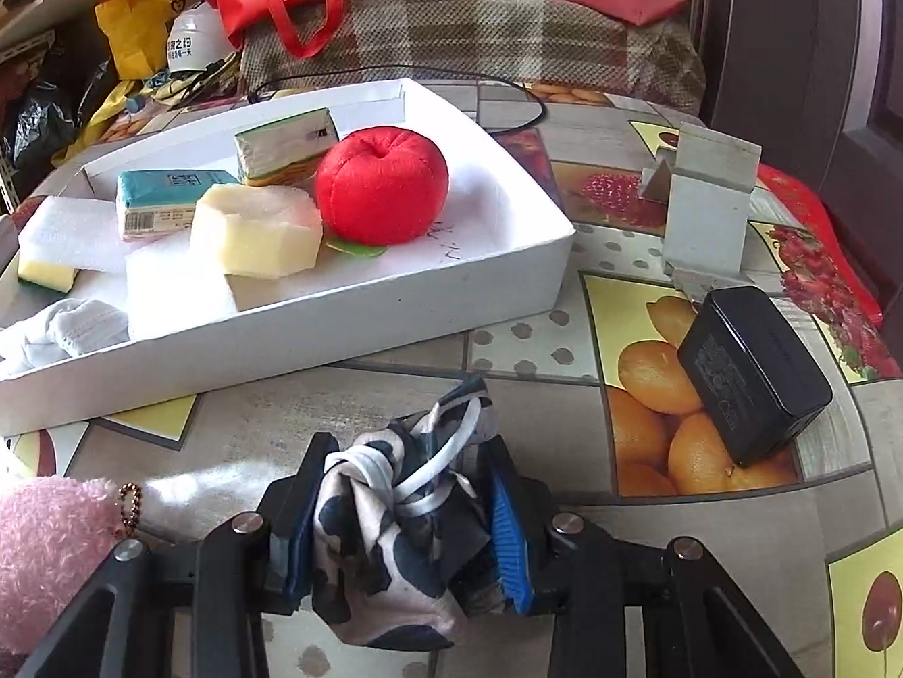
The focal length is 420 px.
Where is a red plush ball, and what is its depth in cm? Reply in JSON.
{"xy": [380, 182], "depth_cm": 17.8}
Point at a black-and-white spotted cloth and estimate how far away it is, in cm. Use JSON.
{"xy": [403, 539], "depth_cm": 7.8}
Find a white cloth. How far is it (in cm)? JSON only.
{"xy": [73, 328], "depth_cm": 13.1}
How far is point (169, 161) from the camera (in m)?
0.287
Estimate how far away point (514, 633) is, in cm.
9.4
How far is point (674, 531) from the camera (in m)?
0.109
